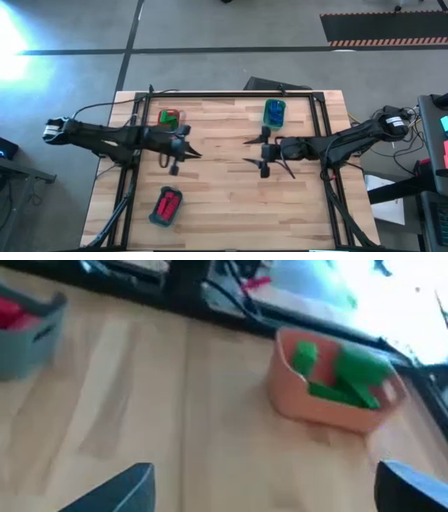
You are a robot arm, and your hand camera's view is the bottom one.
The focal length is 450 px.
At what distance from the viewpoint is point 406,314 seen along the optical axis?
10.973 feet

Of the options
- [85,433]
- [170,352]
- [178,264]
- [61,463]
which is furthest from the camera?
[178,264]

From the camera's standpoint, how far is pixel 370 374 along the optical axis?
529mm

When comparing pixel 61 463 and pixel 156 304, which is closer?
pixel 61 463

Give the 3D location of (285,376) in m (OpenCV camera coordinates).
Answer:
(0.066, -0.009, 0.475)

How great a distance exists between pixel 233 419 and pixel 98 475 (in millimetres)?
159

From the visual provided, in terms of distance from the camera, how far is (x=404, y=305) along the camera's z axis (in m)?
3.489

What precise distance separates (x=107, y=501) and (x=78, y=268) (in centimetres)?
53.1

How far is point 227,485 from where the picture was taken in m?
0.385

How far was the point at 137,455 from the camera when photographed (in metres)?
0.381

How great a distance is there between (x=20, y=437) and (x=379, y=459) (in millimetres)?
360

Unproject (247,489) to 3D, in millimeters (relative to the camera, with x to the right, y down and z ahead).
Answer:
(21, 91, 389)

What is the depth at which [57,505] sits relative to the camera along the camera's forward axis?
319 mm

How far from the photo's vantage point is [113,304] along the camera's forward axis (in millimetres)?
567

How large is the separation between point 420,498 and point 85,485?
0.978 feet

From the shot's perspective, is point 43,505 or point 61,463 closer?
point 43,505

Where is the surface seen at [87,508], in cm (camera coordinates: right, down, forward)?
(-2.4, 2.2, 7.9)

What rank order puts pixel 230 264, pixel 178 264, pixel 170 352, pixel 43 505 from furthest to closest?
1. pixel 230 264
2. pixel 178 264
3. pixel 170 352
4. pixel 43 505

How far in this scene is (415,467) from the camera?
1.621ft

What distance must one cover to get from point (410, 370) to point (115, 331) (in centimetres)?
43.2

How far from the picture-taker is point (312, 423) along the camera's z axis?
49.9 centimetres

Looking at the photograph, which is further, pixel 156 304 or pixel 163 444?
pixel 156 304

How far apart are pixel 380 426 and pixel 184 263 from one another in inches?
12.50
